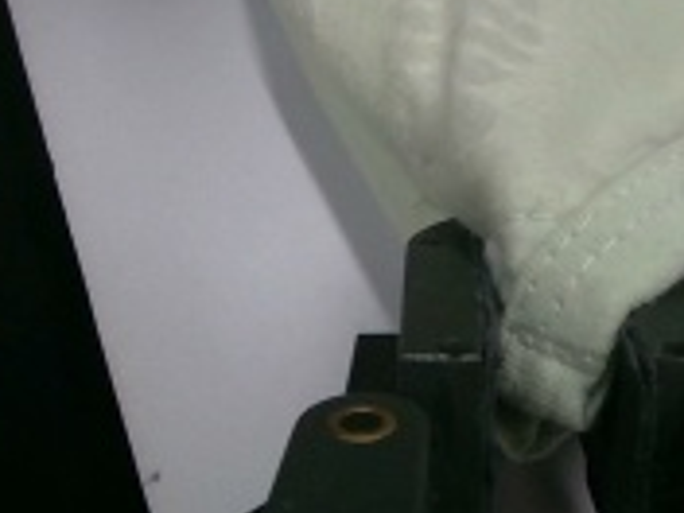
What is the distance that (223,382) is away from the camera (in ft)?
0.38

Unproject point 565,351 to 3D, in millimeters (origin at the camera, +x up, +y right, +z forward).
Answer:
(-10, 23, 85)

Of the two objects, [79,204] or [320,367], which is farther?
[79,204]

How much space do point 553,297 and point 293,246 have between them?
38mm

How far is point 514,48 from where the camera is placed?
3.84 inches

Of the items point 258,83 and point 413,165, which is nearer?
point 413,165

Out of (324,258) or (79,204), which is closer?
(324,258)

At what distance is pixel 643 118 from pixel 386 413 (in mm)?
46

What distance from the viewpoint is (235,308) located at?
119 mm

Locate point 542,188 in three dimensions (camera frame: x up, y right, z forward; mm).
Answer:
(7, 21, 88)

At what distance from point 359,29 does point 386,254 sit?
3.2 centimetres

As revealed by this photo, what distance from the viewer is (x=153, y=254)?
4.88 inches

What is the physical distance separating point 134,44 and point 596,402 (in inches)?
3.82

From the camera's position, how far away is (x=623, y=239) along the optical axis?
82 millimetres

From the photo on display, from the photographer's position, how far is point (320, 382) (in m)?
0.10

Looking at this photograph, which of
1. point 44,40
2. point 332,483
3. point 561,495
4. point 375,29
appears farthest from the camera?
point 44,40

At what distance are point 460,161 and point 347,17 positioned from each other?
32 mm

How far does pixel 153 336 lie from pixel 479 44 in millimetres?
58

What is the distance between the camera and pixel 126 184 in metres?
0.13

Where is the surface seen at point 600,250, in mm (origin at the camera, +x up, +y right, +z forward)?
(1, 26, 82)

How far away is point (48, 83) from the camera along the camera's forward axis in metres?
0.14

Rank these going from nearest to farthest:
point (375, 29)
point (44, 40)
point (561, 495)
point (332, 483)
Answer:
point (332, 483) < point (561, 495) < point (375, 29) < point (44, 40)

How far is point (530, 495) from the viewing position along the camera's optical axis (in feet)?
0.28
